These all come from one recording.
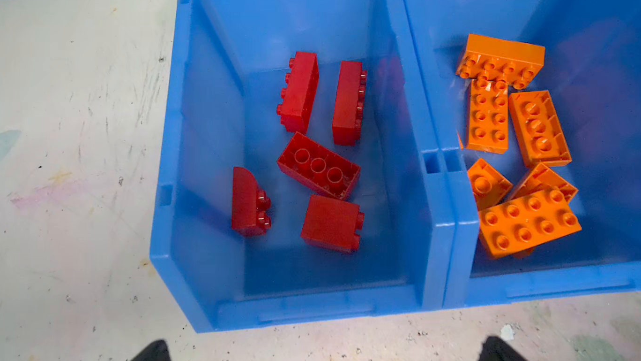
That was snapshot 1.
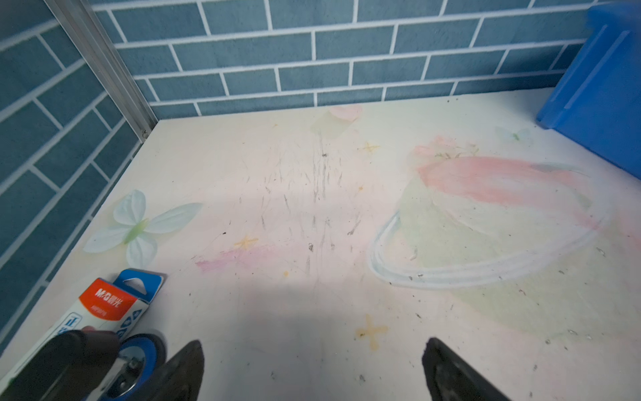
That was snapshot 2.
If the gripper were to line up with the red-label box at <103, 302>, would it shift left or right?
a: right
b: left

b

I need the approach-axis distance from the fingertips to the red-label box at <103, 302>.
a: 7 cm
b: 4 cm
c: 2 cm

a

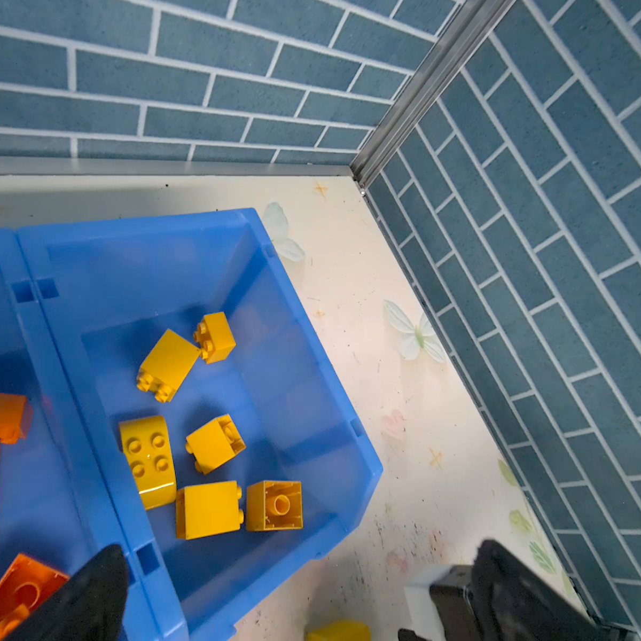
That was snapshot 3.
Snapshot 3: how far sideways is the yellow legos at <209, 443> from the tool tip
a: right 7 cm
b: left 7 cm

b

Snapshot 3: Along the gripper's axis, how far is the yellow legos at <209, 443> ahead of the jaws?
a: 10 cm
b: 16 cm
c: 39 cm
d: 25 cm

b

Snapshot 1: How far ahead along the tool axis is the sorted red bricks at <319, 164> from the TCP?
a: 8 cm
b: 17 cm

b

